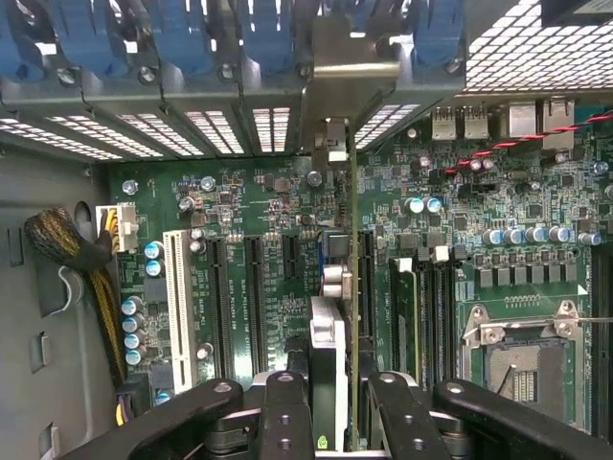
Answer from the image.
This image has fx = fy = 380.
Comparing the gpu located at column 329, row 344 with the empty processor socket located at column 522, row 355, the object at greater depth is the empty processor socket.
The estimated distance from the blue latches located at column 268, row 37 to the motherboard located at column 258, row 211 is 128 millimetres.
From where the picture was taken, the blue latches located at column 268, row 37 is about 87 millimetres away.
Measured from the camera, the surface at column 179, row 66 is 92 millimetres away.
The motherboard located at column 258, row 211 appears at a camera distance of 209 millimetres.
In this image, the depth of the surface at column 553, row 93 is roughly 179 millimetres.
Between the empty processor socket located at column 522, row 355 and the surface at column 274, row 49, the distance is 223 millimetres.
